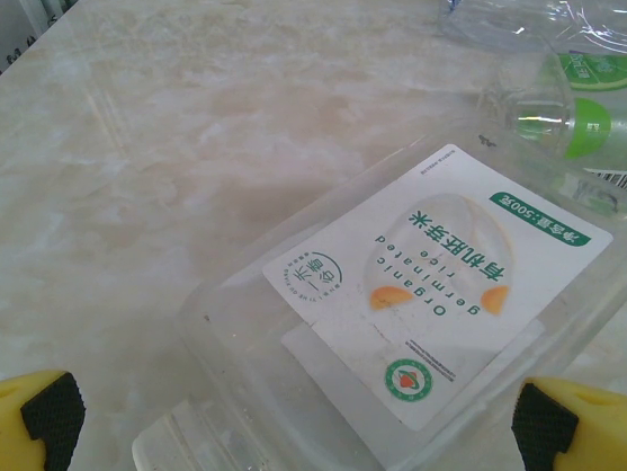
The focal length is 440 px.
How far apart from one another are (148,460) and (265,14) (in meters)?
0.340

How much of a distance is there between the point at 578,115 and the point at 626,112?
0.69 inches

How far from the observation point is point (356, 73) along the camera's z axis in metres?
0.292

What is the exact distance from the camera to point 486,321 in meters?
0.117

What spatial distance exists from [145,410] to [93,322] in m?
0.046

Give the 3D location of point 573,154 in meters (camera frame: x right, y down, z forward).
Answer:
(0.103, -0.032, 0.179)

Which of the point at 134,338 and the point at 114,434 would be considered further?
the point at 134,338

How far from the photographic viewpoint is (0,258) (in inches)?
7.80

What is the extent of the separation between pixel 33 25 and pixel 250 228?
0.363 m

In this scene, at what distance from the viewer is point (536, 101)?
0.181 metres

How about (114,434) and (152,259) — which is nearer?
(114,434)

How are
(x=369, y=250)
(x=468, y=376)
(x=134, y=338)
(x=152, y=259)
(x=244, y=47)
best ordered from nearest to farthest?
(x=468, y=376)
(x=369, y=250)
(x=134, y=338)
(x=152, y=259)
(x=244, y=47)

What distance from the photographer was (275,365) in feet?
0.360

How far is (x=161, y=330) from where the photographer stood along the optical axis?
0.572ft

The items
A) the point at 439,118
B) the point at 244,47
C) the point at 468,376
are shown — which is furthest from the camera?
the point at 244,47

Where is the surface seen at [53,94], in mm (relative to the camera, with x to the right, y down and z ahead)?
(-174, -95, 286)

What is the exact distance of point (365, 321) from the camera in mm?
118

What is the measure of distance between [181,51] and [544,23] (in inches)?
9.42

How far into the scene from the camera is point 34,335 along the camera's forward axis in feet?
0.568

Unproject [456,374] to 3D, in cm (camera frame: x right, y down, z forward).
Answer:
(3.4, 3.3, 10.8)

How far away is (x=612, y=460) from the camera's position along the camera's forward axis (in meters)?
0.070

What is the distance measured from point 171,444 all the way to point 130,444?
0.170 feet

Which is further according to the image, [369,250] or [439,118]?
[439,118]
